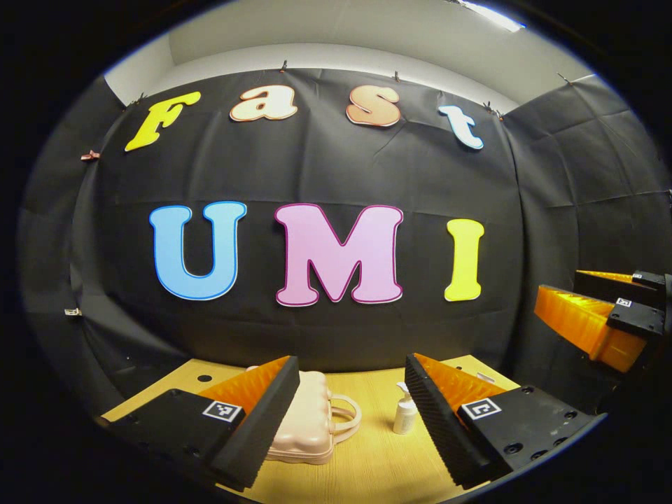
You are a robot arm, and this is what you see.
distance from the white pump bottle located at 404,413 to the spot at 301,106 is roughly 104.0 centimeters
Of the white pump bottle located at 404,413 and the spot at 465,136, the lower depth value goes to the white pump bottle located at 404,413.
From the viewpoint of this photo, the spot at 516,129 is 71.1 centimeters away.
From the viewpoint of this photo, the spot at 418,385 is 9.6 centimeters away.
